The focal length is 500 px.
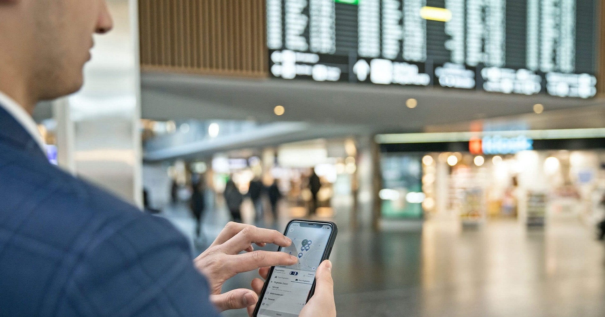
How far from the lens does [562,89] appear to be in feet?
20.0

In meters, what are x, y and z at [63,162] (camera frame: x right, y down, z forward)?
(-2.11, 0.03, 4.41)

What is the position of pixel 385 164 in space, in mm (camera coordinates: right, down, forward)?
(2437, 168, 14617)

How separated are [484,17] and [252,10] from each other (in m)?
2.66

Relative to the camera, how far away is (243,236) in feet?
3.82

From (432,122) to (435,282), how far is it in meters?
4.84

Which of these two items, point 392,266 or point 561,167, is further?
point 561,167

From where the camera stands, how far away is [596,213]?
15.0 metres

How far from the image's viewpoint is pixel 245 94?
6.34m

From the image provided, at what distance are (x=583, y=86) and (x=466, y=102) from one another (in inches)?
56.6

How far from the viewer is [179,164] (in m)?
41.7

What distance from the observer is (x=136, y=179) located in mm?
4418

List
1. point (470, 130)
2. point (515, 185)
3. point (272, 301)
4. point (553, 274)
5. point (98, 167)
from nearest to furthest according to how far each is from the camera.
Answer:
point (272, 301) → point (98, 167) → point (553, 274) → point (470, 130) → point (515, 185)

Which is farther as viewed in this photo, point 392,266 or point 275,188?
point 275,188

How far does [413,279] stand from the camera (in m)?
6.79

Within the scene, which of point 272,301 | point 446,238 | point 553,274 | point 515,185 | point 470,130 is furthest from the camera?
point 515,185

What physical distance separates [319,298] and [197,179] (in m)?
10.4

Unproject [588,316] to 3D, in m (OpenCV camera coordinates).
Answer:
(2.87, 1.59, 5.02)

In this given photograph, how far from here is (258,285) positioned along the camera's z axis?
1.29 m

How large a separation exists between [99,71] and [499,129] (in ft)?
42.5

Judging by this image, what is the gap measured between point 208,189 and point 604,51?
26.8 m

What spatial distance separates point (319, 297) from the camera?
878 millimetres

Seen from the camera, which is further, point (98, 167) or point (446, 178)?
point (446, 178)
